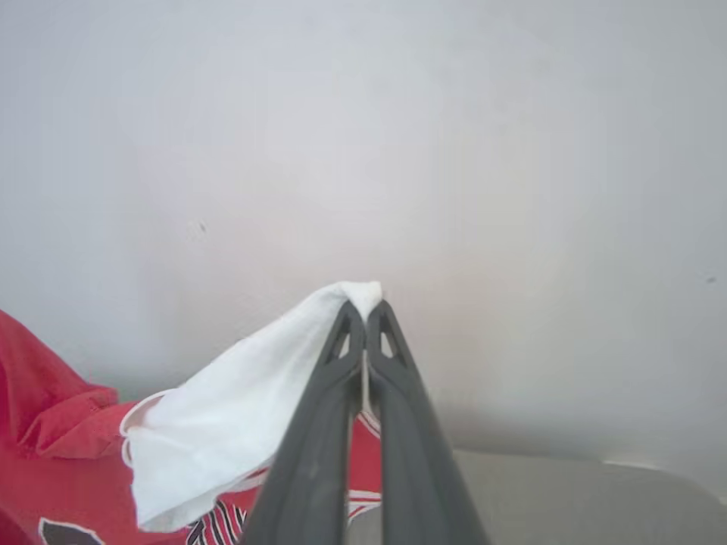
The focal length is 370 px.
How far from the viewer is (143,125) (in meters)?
0.411

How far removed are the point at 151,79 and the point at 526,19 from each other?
35.8 centimetres

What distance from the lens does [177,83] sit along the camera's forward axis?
14.79 inches

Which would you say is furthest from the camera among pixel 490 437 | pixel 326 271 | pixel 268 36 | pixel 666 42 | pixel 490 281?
pixel 490 437

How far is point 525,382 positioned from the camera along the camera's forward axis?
1.427 feet

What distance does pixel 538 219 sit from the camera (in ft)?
1.130

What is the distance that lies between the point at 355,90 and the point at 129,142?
0.276 meters

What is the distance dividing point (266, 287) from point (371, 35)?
0.304 meters

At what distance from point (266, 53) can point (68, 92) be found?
256mm

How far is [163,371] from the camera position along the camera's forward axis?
2.115ft

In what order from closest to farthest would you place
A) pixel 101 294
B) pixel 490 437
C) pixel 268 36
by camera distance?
pixel 268 36 → pixel 490 437 → pixel 101 294

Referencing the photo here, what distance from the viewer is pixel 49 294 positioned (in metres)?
0.624

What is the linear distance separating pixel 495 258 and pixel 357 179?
0.528 feet

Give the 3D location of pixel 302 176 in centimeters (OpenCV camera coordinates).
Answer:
(-6.3, -9.9, 38.9)

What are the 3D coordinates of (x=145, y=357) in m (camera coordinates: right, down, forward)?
(-0.371, 0.145, 0.640)

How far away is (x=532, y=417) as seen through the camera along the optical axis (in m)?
0.458

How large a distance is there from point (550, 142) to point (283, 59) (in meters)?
0.248

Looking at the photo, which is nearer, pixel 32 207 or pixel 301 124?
pixel 301 124

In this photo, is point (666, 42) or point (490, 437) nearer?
point (666, 42)

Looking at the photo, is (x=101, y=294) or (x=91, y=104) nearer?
(x=91, y=104)

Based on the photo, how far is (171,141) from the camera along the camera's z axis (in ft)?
1.349

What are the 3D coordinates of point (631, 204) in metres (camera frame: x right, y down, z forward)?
(0.236, -0.060, 0.314)

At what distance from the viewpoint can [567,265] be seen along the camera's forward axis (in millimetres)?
357
